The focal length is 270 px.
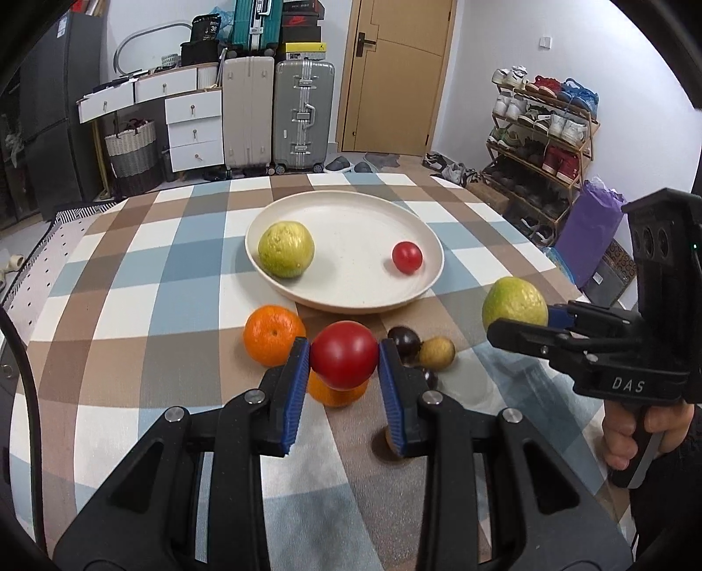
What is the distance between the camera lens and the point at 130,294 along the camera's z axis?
22.9 cm

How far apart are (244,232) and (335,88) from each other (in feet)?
9.256

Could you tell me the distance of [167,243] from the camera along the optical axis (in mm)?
304

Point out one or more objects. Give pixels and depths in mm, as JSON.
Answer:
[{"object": "small red tomato", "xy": [407, 258], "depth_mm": 286}, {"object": "dark purple round fruit", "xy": [405, 341], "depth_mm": 201}, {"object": "smooth round red tomato", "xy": [345, 355], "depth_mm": 103}, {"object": "small tan-yellow oval fruit", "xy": [437, 352], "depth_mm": 196}, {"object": "shallow round cream plate", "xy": [366, 234], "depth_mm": 350}, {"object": "round orange tangerine", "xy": [273, 335], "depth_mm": 184}]

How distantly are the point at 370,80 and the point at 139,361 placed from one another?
3.188 meters

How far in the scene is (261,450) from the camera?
61 millimetres

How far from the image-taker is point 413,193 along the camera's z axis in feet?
1.664

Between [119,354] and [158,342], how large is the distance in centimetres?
4.6

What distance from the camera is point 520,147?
149.6 cm

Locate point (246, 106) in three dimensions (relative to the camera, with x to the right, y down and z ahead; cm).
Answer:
(-70.6, -123.2, 159.0)

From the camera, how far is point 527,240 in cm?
43.1

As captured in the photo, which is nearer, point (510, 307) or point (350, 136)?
point (510, 307)

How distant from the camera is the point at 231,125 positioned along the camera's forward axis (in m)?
1.639

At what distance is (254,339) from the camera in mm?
183

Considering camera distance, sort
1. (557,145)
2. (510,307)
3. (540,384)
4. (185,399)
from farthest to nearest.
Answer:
(557,145)
(540,384)
(185,399)
(510,307)

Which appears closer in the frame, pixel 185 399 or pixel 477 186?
pixel 185 399

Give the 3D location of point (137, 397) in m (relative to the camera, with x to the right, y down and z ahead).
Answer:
(-0.166, 0.098, 0.152)

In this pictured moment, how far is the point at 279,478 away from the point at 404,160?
10.882 feet
